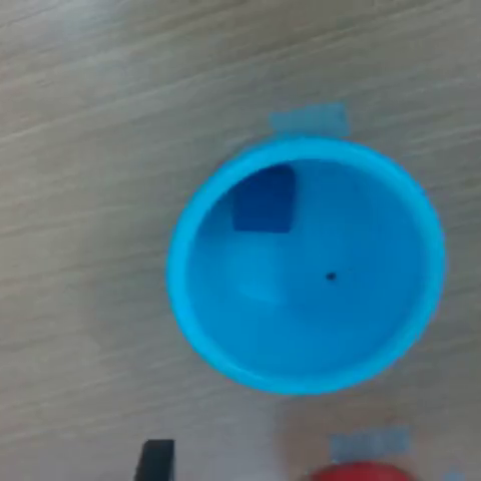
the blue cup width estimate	4.0 inches
